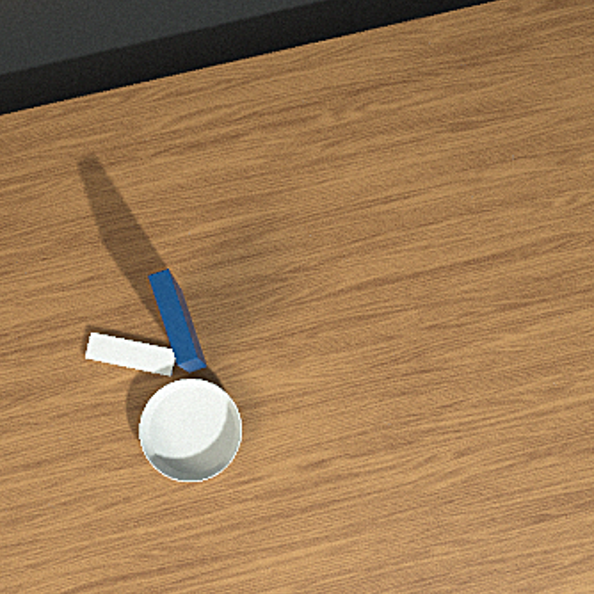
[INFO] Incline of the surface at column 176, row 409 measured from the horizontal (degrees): 0
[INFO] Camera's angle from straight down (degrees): 10
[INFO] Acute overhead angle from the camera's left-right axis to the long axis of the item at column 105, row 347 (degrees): 12
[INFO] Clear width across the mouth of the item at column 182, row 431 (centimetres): 11
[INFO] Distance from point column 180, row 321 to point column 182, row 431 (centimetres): 17
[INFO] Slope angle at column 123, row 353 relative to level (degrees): 0
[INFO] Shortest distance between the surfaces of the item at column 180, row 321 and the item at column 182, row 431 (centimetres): 1
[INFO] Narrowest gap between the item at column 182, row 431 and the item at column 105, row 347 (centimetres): 1
